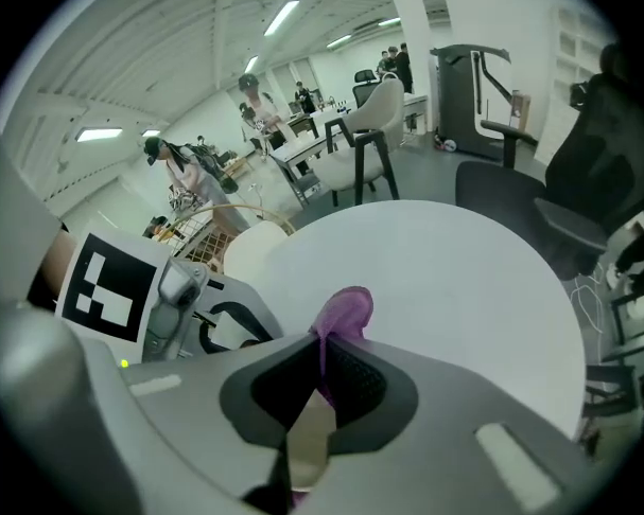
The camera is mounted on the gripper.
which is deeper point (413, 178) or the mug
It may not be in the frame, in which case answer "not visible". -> not visible
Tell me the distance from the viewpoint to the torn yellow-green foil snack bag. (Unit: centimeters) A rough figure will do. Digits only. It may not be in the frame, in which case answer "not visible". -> not visible
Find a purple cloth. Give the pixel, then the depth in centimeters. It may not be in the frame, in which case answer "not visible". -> (345, 312), 11cm
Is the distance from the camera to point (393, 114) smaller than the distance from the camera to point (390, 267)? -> no
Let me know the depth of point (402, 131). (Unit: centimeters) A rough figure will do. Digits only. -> 57
